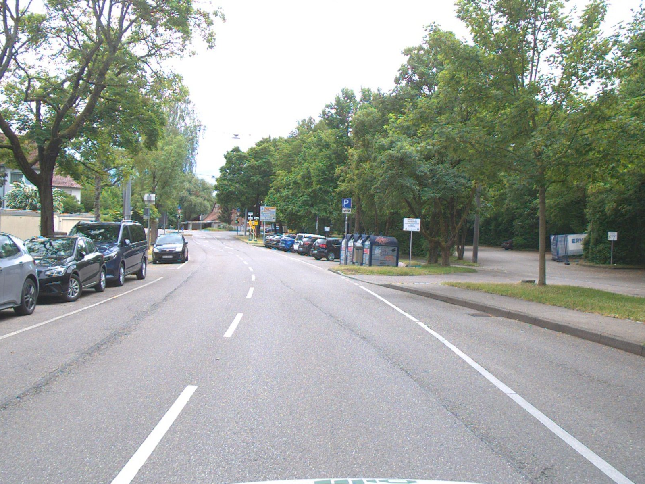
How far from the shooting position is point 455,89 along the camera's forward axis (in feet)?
65.4

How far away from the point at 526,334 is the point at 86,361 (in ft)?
22.1

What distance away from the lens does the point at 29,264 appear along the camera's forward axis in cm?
1254

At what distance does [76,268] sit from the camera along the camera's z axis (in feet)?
48.8

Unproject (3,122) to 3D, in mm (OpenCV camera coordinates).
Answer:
(-10165, -3622, 20829)

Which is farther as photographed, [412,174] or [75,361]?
[412,174]

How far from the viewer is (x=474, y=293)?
16.6 meters

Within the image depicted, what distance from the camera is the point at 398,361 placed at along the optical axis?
322 inches

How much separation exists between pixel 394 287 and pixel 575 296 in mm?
5686

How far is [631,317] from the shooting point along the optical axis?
12.1m

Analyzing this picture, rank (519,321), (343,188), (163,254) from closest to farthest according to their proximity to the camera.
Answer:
1. (519,321)
2. (163,254)
3. (343,188)

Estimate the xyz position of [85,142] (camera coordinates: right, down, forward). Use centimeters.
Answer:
(-946, -377, 2611)

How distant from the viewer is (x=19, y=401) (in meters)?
6.10

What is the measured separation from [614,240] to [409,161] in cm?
2077

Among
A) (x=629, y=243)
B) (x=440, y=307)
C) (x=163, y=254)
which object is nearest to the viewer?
(x=440, y=307)

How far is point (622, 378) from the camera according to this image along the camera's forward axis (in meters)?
7.39

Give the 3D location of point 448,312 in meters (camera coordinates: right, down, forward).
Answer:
(2.63, 1.41, 13.53)

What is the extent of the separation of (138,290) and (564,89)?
13.8 metres

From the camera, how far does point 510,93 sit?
1910cm

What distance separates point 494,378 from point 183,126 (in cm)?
6103

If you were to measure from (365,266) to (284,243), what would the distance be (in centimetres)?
2898

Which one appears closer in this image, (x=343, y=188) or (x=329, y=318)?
(x=329, y=318)

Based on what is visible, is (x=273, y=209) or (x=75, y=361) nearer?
(x=75, y=361)
